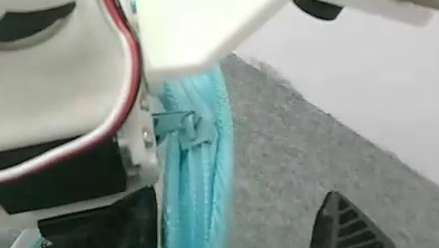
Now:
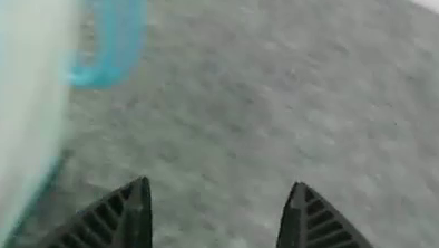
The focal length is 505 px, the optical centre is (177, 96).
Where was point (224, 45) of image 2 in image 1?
[301, 214]
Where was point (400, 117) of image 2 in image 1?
out of view
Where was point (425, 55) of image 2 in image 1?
out of view
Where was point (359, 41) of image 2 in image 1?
[421, 234]
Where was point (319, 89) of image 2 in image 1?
out of view
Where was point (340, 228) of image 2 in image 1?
on the gripper
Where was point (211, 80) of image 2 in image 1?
[287, 242]
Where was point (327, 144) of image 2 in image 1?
out of view
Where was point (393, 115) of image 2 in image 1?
out of view
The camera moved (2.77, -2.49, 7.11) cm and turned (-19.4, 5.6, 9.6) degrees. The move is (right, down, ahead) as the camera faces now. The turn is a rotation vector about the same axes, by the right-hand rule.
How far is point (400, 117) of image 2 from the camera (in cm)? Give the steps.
Same point in image 1: out of view, so can't triangulate
Estimated depth: about 33.7 cm
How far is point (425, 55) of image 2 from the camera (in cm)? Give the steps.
Same point in image 1: out of view, so can't triangulate
Estimated depth: about 37.2 cm
